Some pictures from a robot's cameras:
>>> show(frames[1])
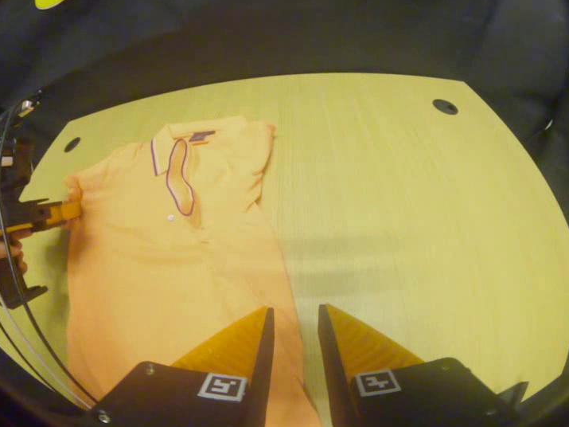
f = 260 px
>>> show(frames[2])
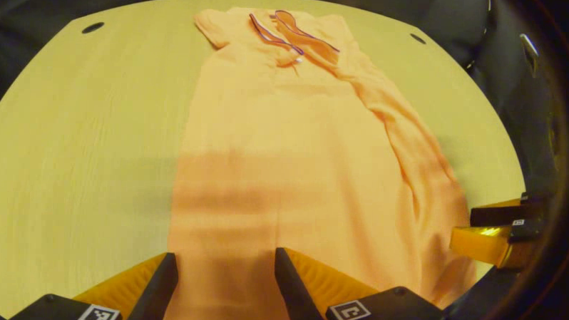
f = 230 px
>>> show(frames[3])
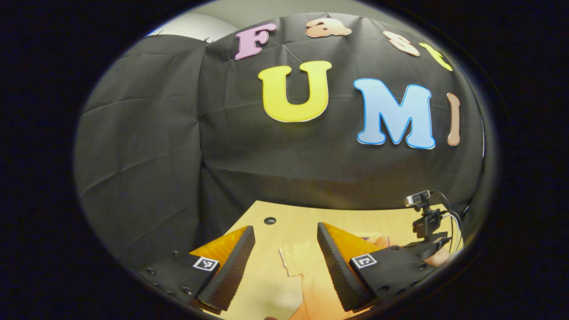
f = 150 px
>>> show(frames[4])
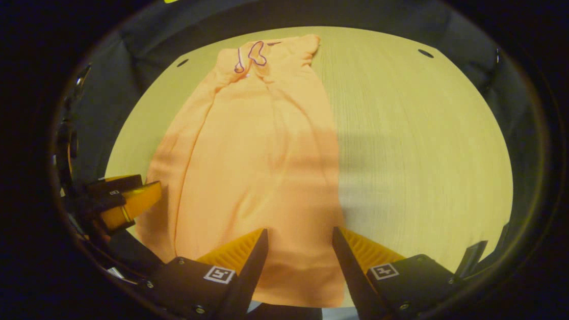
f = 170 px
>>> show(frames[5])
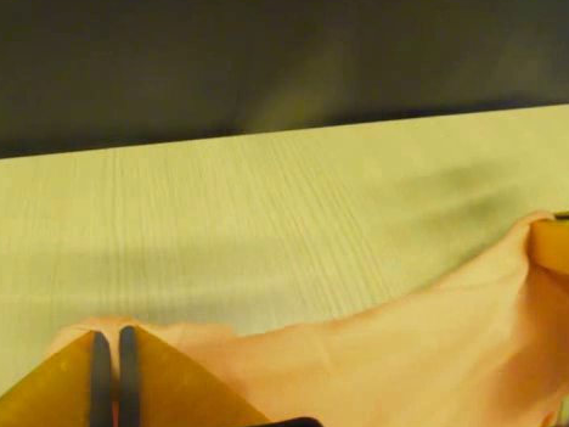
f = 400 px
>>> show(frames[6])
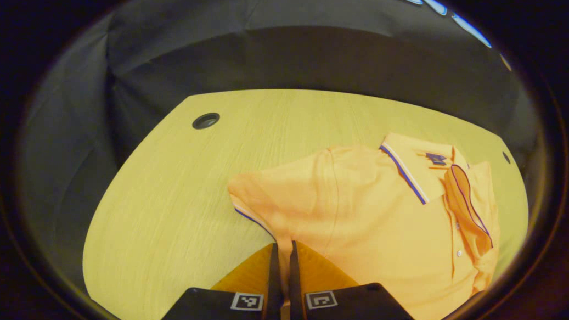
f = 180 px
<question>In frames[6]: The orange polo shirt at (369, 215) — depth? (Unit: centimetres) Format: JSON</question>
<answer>{"answer_cm": 15.4}</answer>
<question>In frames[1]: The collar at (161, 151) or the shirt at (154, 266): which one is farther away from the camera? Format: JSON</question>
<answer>{"answer": "collar"}</answer>
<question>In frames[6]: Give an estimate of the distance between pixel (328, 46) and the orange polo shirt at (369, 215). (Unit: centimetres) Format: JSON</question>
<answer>{"answer_cm": 36.2}</answer>
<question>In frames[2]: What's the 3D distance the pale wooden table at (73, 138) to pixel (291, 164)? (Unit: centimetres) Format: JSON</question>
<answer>{"answer_cm": 23.3}</answer>
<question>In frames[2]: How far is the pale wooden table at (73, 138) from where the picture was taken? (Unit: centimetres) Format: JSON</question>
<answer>{"answer_cm": 16.5}</answer>
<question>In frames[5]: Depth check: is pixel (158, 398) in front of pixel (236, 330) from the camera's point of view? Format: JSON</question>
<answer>{"answer": true}</answer>
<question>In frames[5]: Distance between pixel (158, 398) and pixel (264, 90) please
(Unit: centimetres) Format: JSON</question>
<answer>{"answer_cm": 23.8}</answer>
